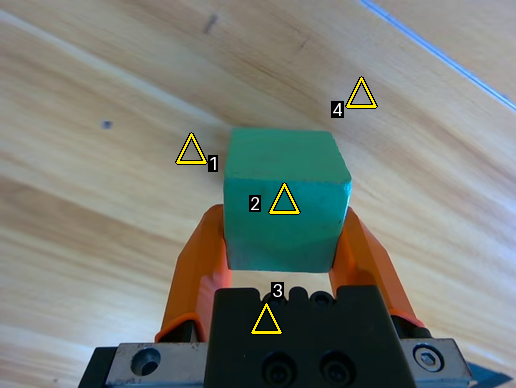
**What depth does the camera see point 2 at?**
Around 10.0 centimetres.

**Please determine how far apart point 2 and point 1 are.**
Around 6.5 centimetres.

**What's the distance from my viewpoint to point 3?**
Around 7.2 centimetres.

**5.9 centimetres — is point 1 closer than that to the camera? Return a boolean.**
False

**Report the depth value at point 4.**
Around 13.2 centimetres.

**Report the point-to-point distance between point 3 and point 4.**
Around 10.1 centimetres.

